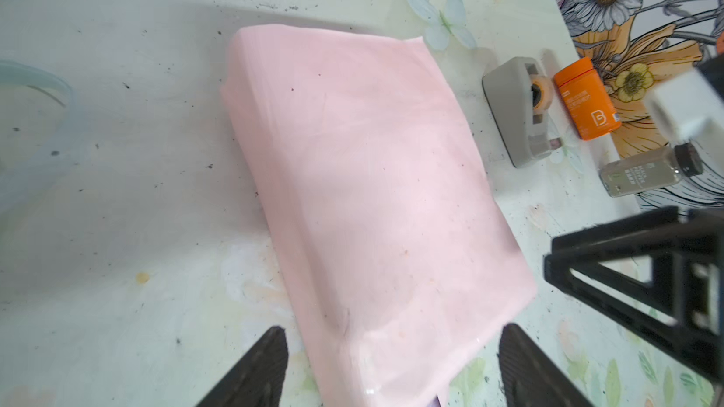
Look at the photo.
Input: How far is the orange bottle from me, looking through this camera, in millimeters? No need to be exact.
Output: 436 mm
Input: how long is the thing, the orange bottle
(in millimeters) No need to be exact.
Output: 108 mm
